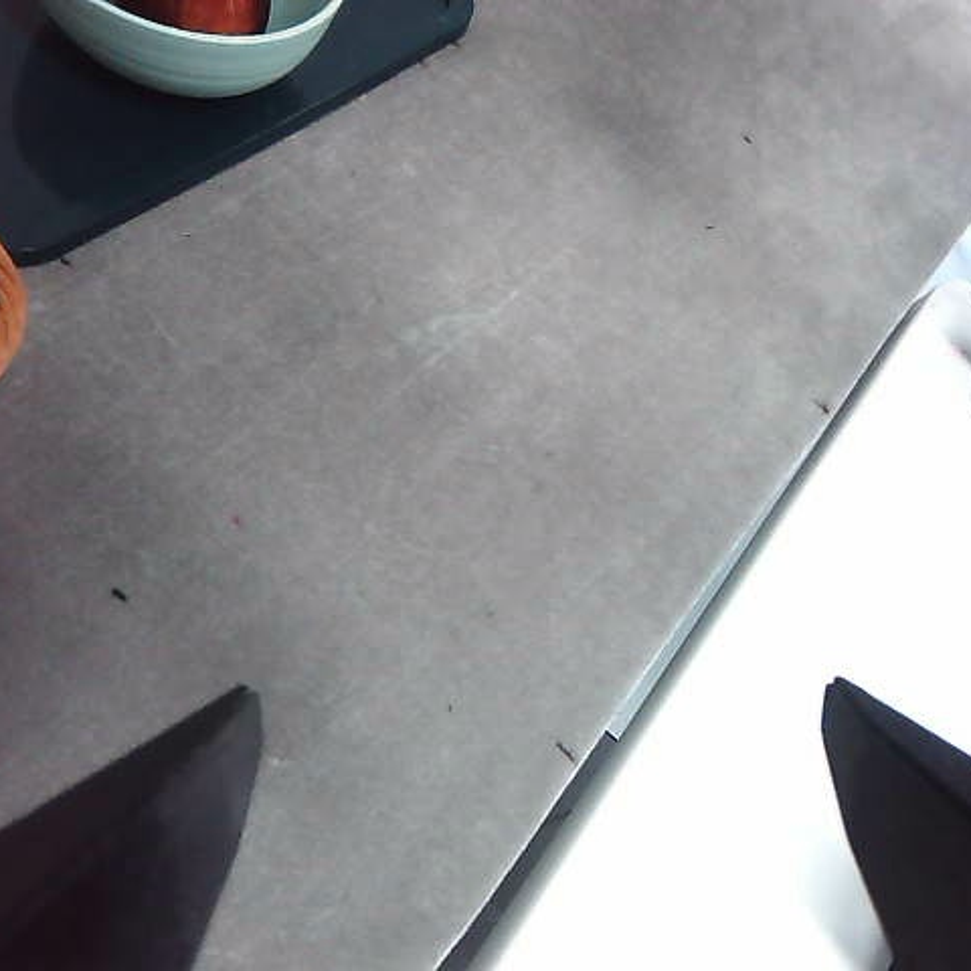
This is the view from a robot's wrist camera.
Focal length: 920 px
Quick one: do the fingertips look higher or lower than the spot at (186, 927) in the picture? Higher.
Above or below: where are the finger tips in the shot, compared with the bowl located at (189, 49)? Below.
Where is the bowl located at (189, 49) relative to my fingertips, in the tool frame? 12.1 centimetres left, 10.0 centimetres up and 23.7 centimetres forward.
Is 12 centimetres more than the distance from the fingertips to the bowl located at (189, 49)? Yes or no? No.
